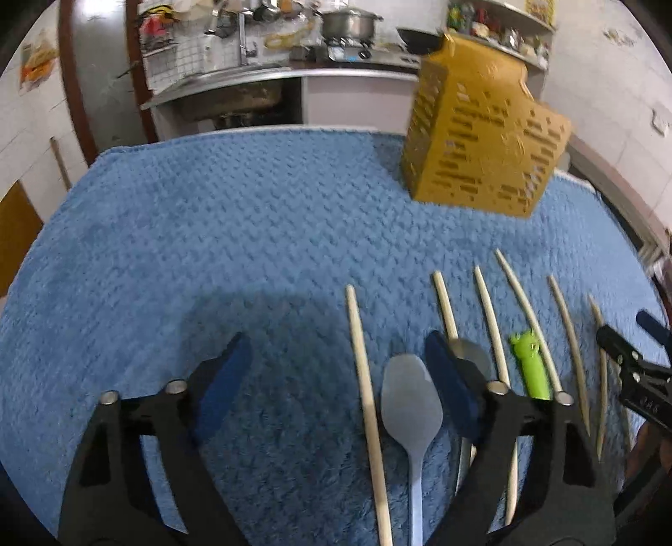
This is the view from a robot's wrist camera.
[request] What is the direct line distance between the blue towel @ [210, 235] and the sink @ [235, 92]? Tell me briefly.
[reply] Straight line: 90.3 centimeters.
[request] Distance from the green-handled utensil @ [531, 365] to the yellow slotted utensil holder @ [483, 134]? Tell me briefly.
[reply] approx 18.1 centimeters
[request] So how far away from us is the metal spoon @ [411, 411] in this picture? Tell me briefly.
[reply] About 11.4 centimeters.
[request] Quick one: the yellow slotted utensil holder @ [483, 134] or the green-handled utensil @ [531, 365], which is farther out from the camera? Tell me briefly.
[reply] I'd go with the yellow slotted utensil holder.
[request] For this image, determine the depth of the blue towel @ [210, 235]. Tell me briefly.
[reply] Maybe 19.0 centimeters.
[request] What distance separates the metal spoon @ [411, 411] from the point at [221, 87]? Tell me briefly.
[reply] My estimate is 107.2 centimeters.
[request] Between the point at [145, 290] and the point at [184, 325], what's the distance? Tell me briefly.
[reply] Estimated: 5.0 centimeters.
